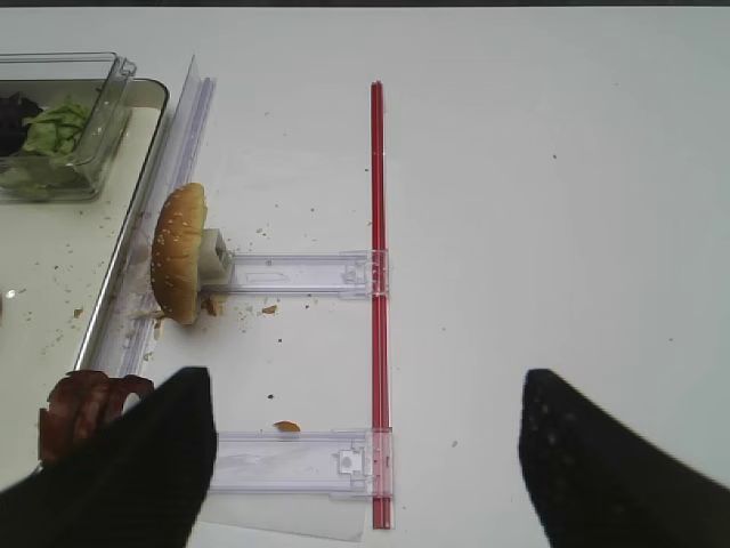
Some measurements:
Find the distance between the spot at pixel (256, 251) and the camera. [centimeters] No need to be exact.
42 centimeters.
